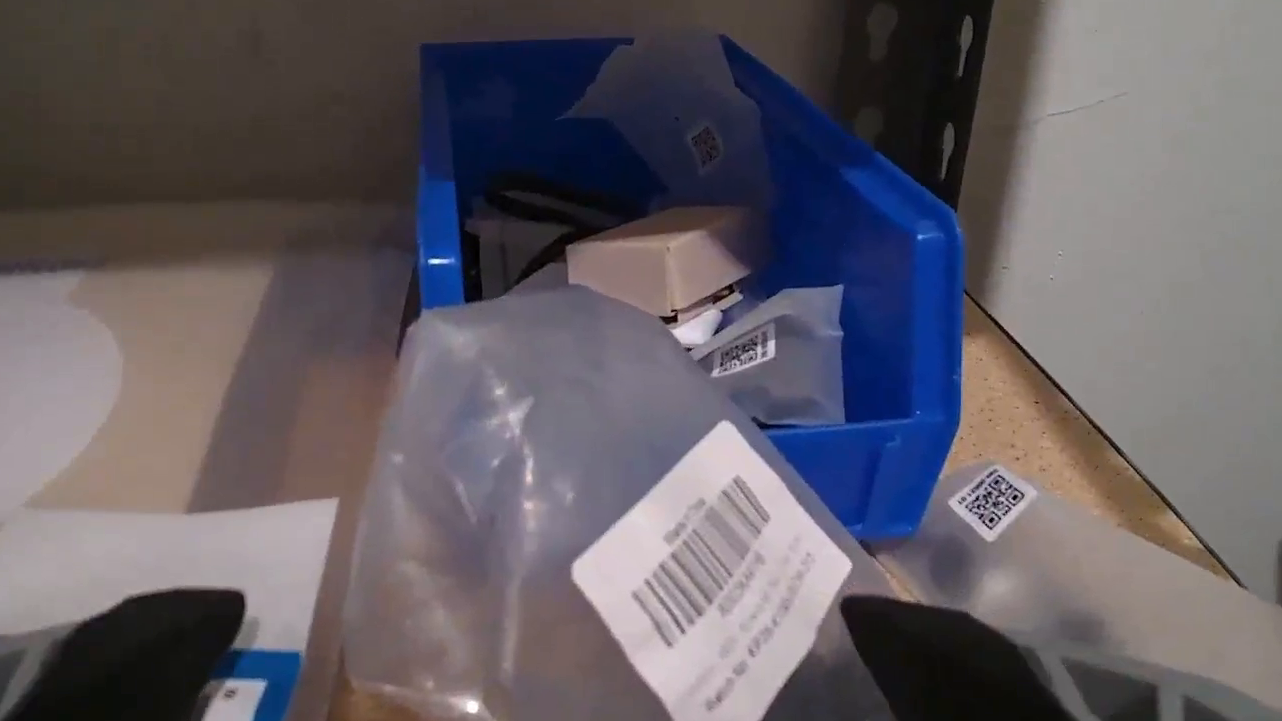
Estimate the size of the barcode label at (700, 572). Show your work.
Actual size ≈ 3.0 cm
Opposite edges: (638, 503), (790, 674)
Size in pixels = sqrt((790 - 638)^2 + (674 - 503)^2) = 229 px
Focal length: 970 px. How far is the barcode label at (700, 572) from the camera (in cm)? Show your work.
Depth = focal length * actual size / size in pixels = 970 * 3.0 / 229 = 12.7 cm
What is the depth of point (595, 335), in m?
0.15
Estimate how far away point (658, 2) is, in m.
0.35
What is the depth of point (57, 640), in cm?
8.9
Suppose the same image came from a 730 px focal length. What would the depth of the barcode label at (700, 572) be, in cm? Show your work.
Depth = focal length * actual size / size in pixels = 730 * 3.0 / 229 = 9.6 cm
